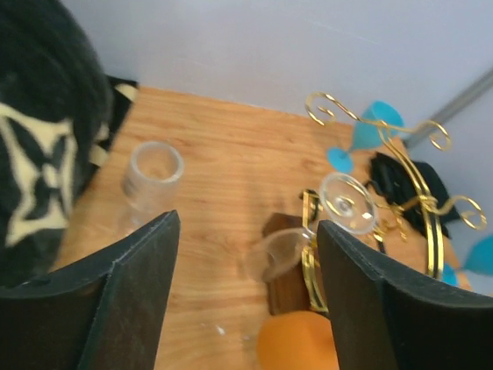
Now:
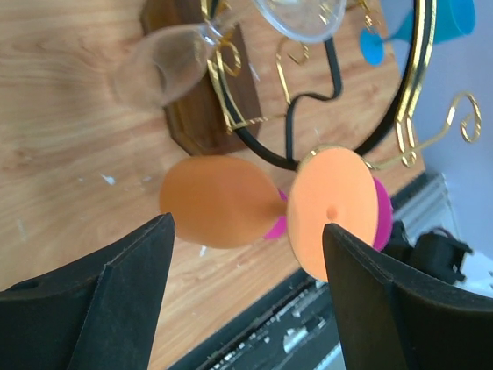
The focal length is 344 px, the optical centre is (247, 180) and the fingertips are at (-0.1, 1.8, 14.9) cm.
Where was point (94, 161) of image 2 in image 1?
[214, 314]
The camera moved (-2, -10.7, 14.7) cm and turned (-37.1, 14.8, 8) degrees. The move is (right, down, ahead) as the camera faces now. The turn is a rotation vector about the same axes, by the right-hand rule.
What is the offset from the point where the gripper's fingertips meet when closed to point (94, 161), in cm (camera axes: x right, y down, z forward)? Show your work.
Same point in image 1: (214, 314)
Lens distortion: small
Corrected for the turn = (214, 314) rotated by (37.1, -14.8, -8) degrees = (124, 93)
Parallax in y = 93 − 161 = -68 px
Pixels from centre = 93 − 180 = -87 px
Depth = (focal length × move down − pixels from centre × move ahead) / parallax = (344 × (-10.7) − (-87) × 14.7) / (-68) = (-3680.8 − (-1278.9)) / (-68) = -2401.9 / (-68) = 35.3 cm
Right of the camera ≈ -15.9 cm
Down from the camera ≈ -1.9 cm
Offset = (right, down, depth) − fingertips = (-15.9, -1.9, 35.3) − (-0.1, 1.8, 14.9) = (-15.8, -3.7, 20.4) cm
Between the fingers? no
